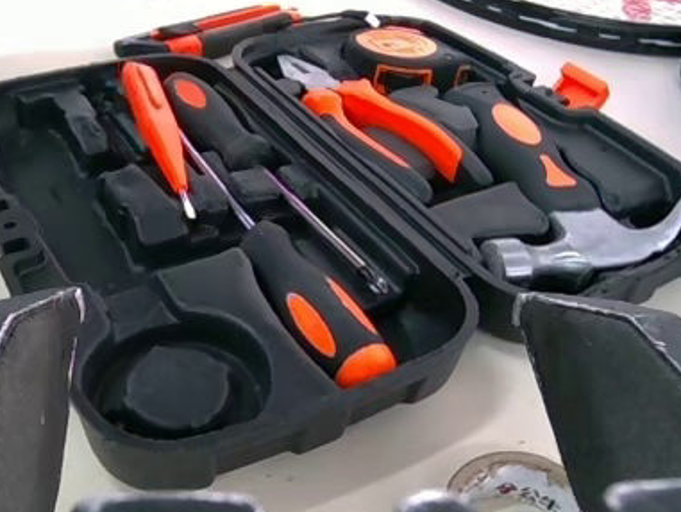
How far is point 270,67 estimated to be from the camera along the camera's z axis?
0.404 m

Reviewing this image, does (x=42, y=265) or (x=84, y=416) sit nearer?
(x=84, y=416)

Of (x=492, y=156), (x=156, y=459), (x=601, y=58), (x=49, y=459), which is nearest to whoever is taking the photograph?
(x=49, y=459)

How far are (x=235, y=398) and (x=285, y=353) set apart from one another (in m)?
0.021

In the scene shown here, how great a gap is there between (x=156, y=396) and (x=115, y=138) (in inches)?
6.79

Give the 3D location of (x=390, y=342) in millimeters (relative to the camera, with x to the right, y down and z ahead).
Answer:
(17, 30, 253)

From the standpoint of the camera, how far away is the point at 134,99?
322 mm

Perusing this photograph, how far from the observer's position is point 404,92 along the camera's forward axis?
0.381 metres

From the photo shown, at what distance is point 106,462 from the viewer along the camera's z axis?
191 millimetres

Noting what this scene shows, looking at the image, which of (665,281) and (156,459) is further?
(665,281)

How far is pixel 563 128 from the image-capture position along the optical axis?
1.209 ft

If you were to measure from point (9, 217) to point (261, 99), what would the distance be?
5.60 inches

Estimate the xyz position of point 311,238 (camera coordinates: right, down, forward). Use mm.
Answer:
(-12, -7, 282)

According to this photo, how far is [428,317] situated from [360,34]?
22.4 cm

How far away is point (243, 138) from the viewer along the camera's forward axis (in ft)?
1.054

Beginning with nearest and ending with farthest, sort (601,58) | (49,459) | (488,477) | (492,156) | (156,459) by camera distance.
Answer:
(49,459) < (156,459) < (488,477) < (492,156) < (601,58)

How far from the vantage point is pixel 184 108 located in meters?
0.340

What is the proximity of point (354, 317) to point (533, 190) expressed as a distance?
0.393 feet

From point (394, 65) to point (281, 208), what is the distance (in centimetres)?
14.0

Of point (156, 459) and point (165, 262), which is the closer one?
point (156, 459)

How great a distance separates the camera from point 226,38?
458 millimetres

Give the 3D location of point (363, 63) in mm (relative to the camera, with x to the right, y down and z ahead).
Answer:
(12, -106, 399)

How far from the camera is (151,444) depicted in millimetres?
180
